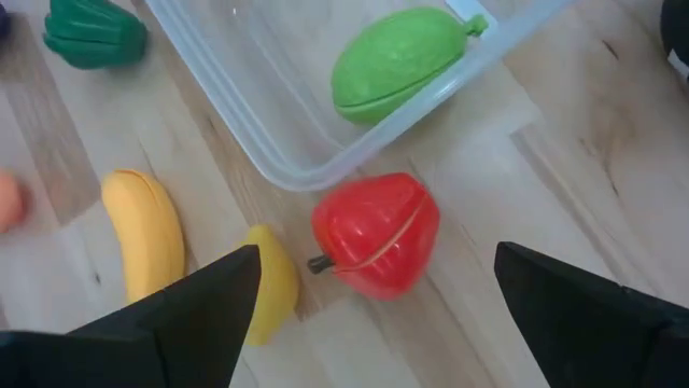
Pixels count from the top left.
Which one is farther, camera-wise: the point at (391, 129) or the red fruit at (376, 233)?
The red fruit at (376, 233).
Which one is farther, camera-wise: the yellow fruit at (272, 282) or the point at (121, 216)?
The point at (121, 216).
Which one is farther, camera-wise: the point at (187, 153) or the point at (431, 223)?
The point at (187, 153).
